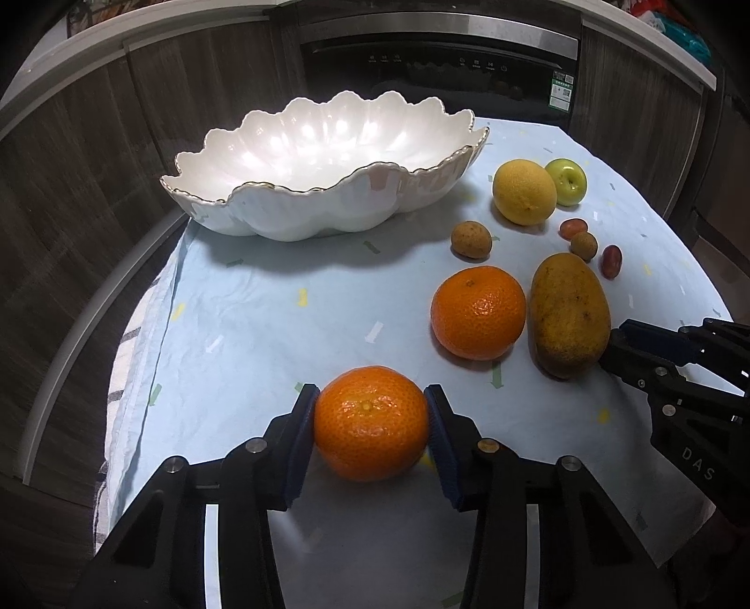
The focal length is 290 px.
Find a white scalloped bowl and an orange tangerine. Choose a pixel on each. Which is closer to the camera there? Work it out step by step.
White scalloped bowl: pixel (263, 216), depth: about 14.1 cm
Orange tangerine: pixel (370, 424), depth: about 9.0 cm
Compare the depths: 9.0 < 14.1
Closer to the camera: orange tangerine
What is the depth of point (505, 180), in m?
0.180
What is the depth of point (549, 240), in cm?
19.2
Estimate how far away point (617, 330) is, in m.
0.127
